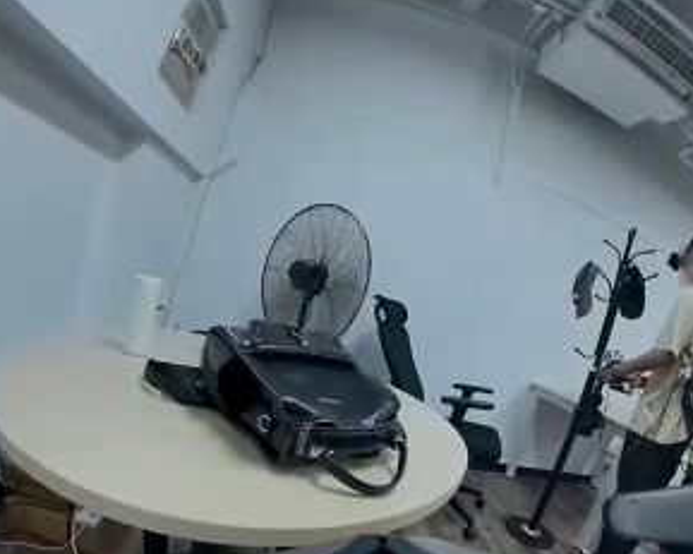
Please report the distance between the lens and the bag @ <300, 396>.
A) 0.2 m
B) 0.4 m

B) 0.4 m

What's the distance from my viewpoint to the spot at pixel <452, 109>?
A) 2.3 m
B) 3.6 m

A) 2.3 m

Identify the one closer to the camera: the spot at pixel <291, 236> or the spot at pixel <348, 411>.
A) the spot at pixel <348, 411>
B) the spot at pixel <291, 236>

A) the spot at pixel <348, 411>

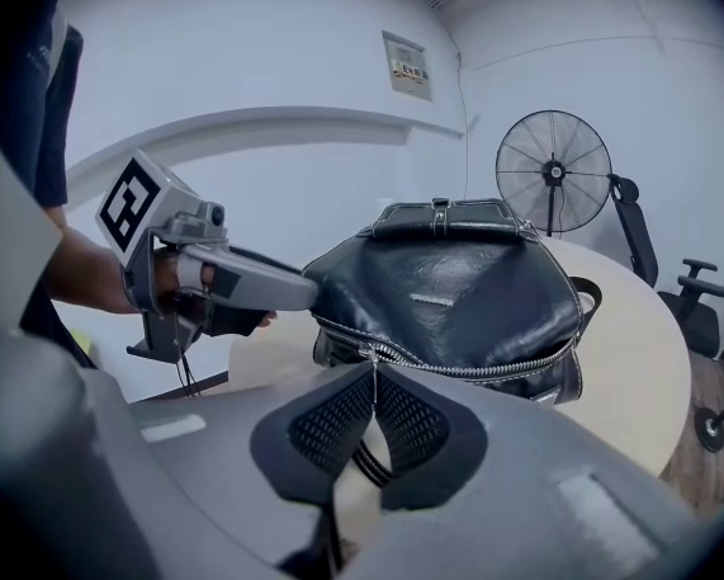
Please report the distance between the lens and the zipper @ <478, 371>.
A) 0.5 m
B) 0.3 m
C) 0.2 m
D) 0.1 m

D) 0.1 m

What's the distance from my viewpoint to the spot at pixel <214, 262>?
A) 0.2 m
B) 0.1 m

B) 0.1 m

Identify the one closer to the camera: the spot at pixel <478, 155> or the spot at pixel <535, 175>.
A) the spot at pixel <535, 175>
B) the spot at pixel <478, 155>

A) the spot at pixel <535, 175>

